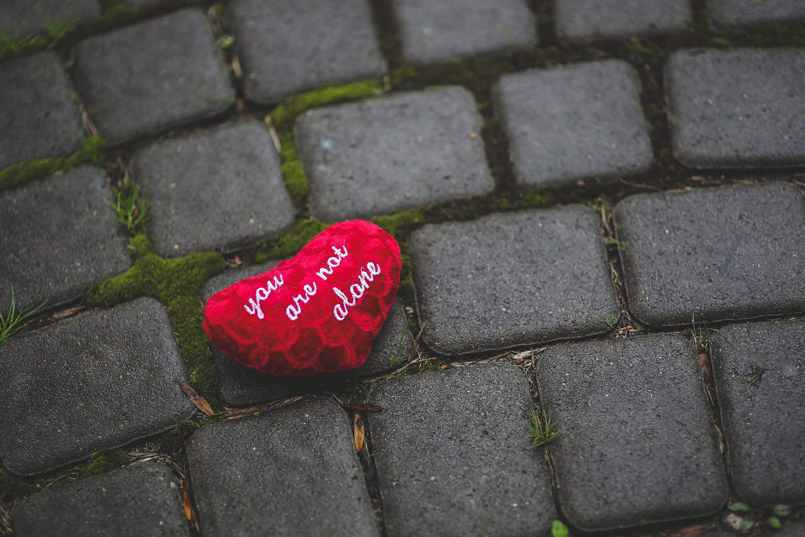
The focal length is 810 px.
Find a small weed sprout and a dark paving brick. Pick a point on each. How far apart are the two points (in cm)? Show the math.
Small weed sprout: pixel (129, 206), depth ≈ 47.8 cm
Dark paving brick: pixel (281, 387), depth ≈ 43.5 cm
Gap across the image ≈ 13.9 cm
Depth gap = 47.8 - 43.5 = 4.3 cm
Straight-line distance = √(gap across the image² + depth gap²) = √(13.9² + 4.3²) = 14.5 cm
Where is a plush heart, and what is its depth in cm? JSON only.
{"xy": [312, 304], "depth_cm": 41.5}
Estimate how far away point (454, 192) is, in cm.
48.0
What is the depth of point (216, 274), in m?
0.462
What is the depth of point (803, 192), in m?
0.474
